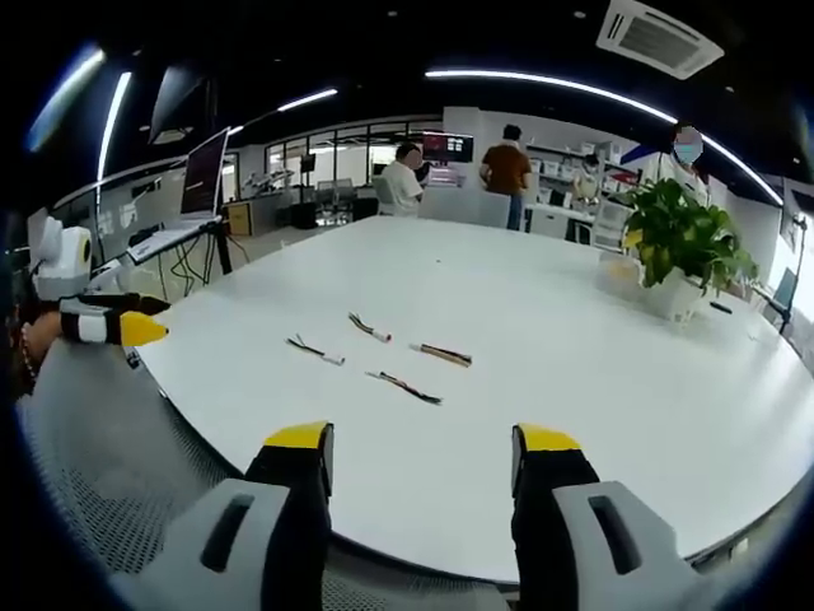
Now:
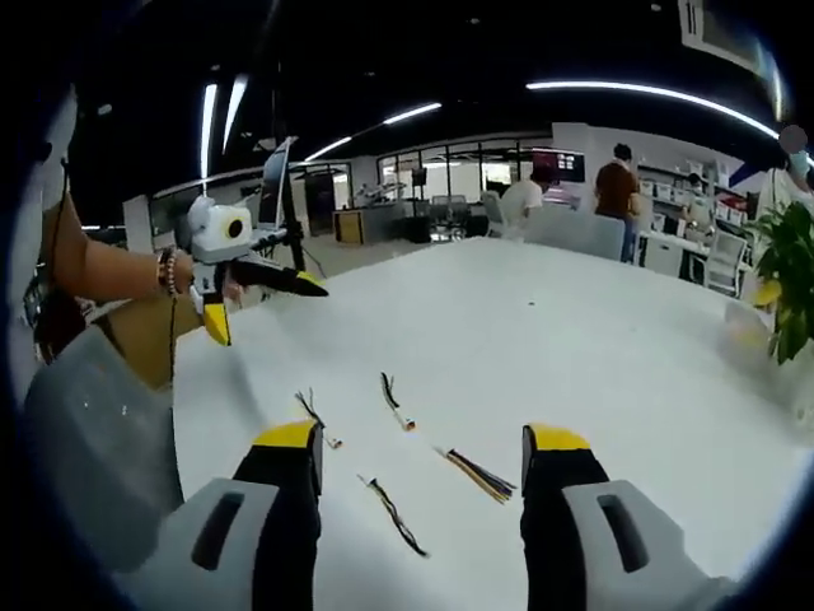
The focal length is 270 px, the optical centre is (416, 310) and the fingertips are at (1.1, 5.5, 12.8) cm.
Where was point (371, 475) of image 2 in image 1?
[378, 370]
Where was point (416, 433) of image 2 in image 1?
[392, 342]
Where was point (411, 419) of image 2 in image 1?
[388, 333]
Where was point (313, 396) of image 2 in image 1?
[302, 338]
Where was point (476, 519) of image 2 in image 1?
[458, 378]
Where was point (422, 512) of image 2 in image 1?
[423, 381]
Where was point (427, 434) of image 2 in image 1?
[402, 341]
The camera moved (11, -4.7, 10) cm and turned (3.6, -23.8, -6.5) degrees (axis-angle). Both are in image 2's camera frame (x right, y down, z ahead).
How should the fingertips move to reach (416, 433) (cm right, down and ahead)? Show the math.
In image 1: (392, 342)
Lens distortion: small
With the camera's turn undone = (392, 342) rotated by (-3.6, 23.8, 6.5) degrees = (503, 365)
Parallax in x = 503 - 416 = 87 px
Pixels from centre = 503 - 416 = 87 px
Depth = (focal length × move right - pixels from centre × move ahead) / parallax = (270 × 11 - 87 × 10) / 87 = (2970 - 870) / 87 = 2100 / 87 = 24.1 cm
Right of the camera ≈ 0.0 cm
Down from the camera ≈ 11.8 cm
Offset = (right, down, depth) - fingertips = (0.0, 11.8, 24.1) - (1.1, 5.5, 12.8) = (-1.1, 6.3, 11.3) cm
Is that point where the fingertips would close? no
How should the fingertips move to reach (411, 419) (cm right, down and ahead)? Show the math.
In image 1: (388, 333)
Lens distortion: small
With the camera's turn undone = (388, 333) rotated by (-3.6, 23.8, 6.5) degrees = (499, 355)
Parallax in x = 499 - 411 = 88 px
Pixels from centre = 499 - 416 = 83 px
Depth = (focal length × move right - pixels from centre × move ahead) / parallax = (270 × 11 - 83 × 10) / 88 = (2970 - 830) / 88 = 2140 / 88 = 24.3 cm
Right of the camera ≈ -0.4 cm
Down from the camera ≈ 10.4 cm
Offset = (right, down, depth) - fingertips = (-0.4, 10.4, 24.3) - (1.1, 5.5, 12.8) = (-1.5, 4.9, 11.5) cm
Is that point where the fingertips would close? no
